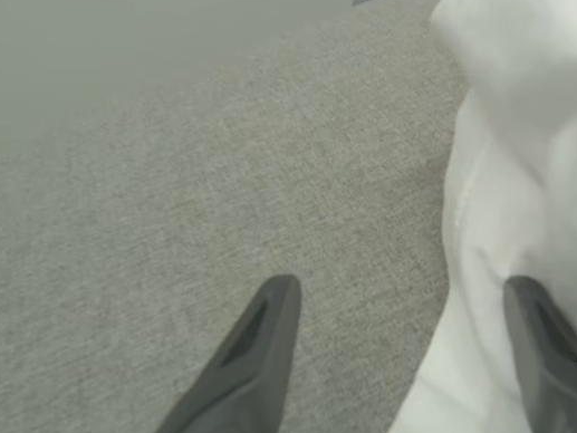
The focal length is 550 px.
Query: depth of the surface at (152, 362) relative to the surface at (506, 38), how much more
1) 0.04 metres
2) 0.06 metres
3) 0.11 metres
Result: 1
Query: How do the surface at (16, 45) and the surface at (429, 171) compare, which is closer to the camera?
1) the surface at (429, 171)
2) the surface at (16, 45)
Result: 1
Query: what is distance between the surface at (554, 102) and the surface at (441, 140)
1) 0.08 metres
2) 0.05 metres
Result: 1
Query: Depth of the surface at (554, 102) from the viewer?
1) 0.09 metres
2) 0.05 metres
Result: 1
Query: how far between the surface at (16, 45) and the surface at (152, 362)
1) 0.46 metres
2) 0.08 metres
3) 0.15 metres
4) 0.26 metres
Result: 1
